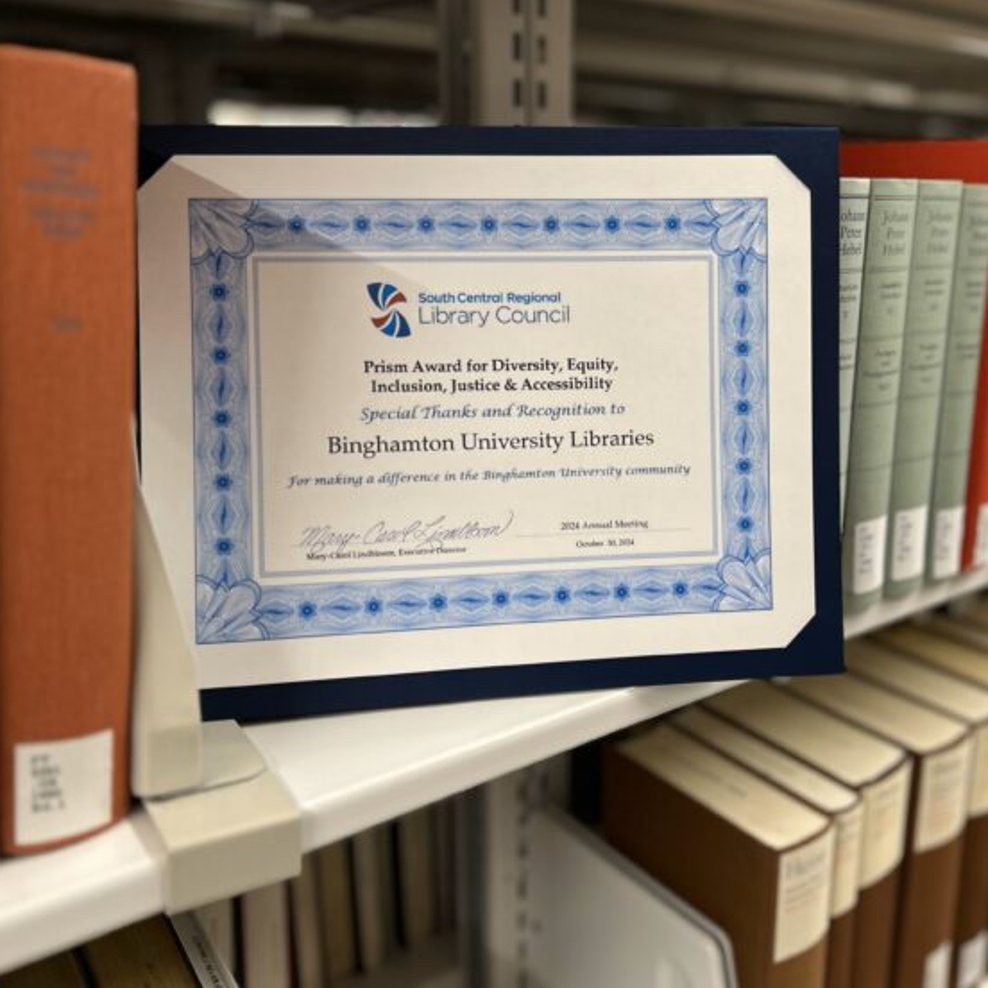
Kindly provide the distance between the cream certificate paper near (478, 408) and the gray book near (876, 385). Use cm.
20.0 cm
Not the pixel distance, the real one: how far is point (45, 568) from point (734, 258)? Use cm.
roughly 31.0 cm
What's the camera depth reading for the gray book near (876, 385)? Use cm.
The camera is 72.9 cm from the gray book near (876, 385).
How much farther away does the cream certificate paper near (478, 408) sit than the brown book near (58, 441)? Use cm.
Close to 12.8 cm.
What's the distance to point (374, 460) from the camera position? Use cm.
The depth is 63.2 cm.
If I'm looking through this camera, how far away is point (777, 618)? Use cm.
Estimated at 66.9 cm.
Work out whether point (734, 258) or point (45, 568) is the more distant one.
That would be point (734, 258).
